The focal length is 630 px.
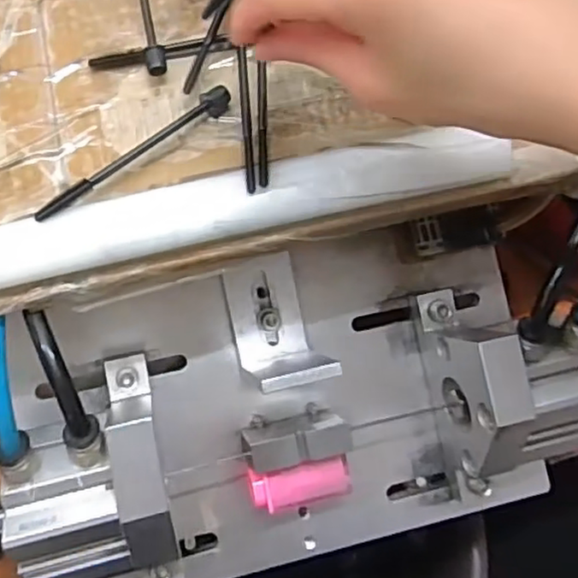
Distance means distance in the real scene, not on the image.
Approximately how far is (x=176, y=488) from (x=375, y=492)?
0.347ft

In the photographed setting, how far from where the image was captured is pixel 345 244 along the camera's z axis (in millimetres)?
353

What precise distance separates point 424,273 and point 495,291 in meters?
0.042

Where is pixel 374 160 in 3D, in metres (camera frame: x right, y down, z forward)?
(0.036, -0.055, 0.263)

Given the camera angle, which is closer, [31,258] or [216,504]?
[31,258]

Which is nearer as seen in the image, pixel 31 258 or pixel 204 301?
pixel 31 258

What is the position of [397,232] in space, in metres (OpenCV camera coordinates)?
(0.060, -0.033, 0.358)

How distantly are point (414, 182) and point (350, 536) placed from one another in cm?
19.1

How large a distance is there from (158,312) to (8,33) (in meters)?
0.158

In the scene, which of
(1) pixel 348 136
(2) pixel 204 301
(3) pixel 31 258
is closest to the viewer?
(3) pixel 31 258

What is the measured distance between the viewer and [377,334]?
358 millimetres

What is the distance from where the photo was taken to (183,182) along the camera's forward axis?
0.835ft

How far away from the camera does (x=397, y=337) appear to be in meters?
0.360

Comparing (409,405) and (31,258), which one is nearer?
(31,258)

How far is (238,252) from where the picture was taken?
0.862 feet

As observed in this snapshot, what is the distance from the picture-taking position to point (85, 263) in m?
0.244

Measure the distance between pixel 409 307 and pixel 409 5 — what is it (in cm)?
21.0

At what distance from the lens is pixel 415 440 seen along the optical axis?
364 mm

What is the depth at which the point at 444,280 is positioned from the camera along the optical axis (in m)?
0.367

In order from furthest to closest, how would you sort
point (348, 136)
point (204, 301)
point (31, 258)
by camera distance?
point (204, 301) → point (348, 136) → point (31, 258)

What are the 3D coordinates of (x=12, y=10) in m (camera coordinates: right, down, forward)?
(-0.135, -0.135, 0.279)

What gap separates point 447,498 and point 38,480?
0.213m

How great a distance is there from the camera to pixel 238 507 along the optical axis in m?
0.345
